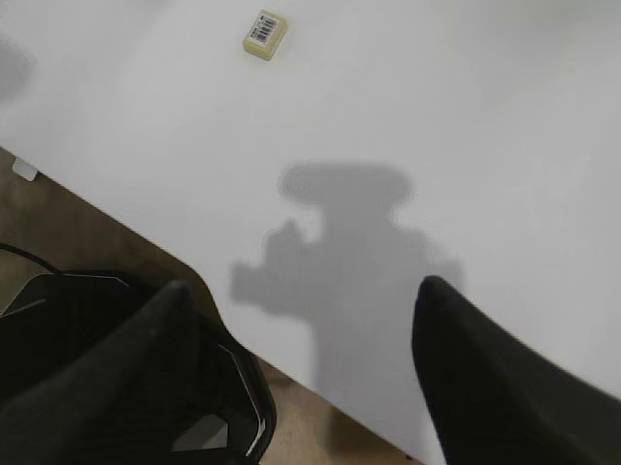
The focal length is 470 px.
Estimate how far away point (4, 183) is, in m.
1.050
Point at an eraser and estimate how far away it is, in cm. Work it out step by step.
Pixel: (266, 34)
Edge pixels: (251, 27), (279, 42)
Size in the image = sqrt((279 - 251)^2 + (42 - 27)^2) = 32 px
Physical size: about 2.3 cm
Depth = focal length * physical size / size in the image = 470 * 2.3 / 32 = 33.8 cm
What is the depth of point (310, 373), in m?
0.296
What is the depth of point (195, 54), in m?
0.358
